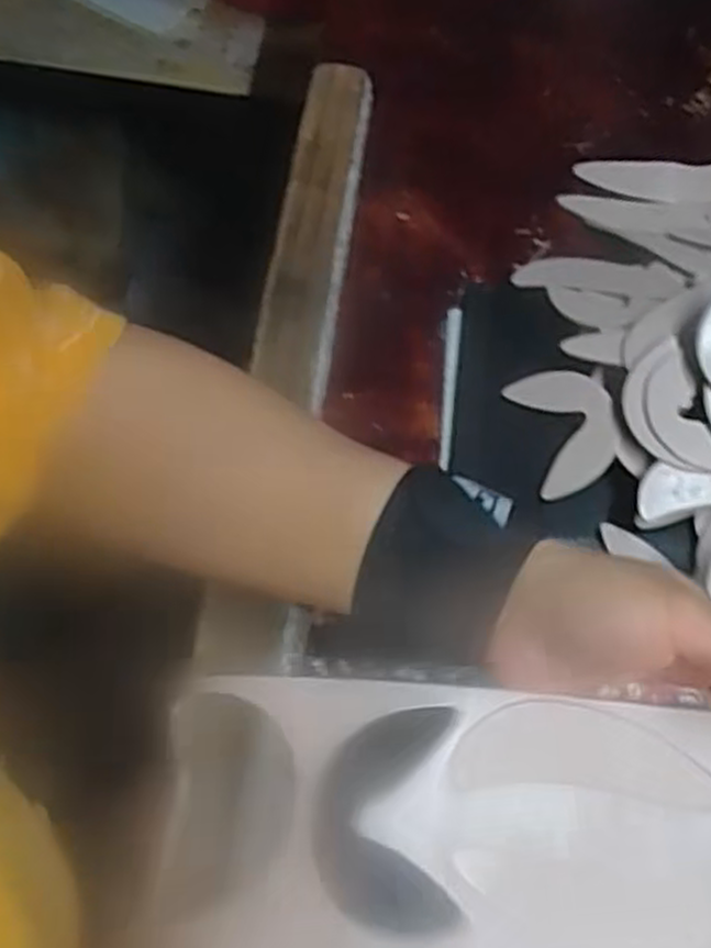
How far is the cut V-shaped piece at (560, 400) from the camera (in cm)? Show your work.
Edge pixels: (546, 371), (589, 487)
Actual size ≈ 6.2 cm
Size in the image = √((589 - 546)² + (487 - 371)²) = 124 px
Focal length ≈ 860 px
Depth = focal length · actual size / size in the image = 860 · 6.2 / 124 = 43.0 cm
